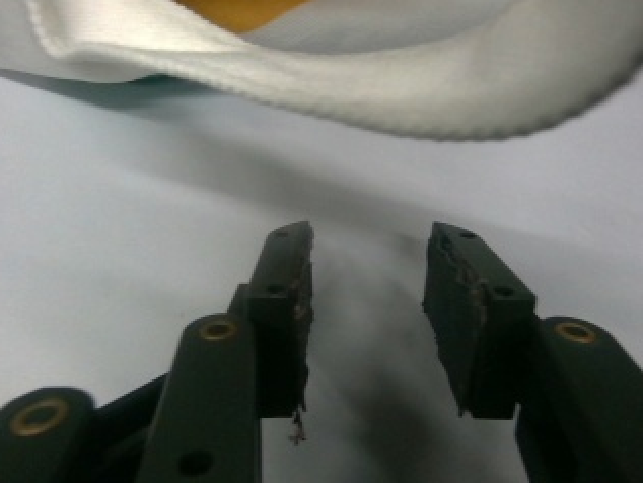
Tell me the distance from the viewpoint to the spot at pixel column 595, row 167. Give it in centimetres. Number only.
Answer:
13.7
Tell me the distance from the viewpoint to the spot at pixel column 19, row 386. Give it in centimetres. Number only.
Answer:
10.3
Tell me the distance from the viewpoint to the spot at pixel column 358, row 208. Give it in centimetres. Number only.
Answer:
13.0
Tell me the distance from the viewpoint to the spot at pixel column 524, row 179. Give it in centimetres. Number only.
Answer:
13.4
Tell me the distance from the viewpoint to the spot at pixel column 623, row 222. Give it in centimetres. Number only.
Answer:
12.5
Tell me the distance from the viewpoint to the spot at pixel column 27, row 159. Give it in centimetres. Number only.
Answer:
13.7
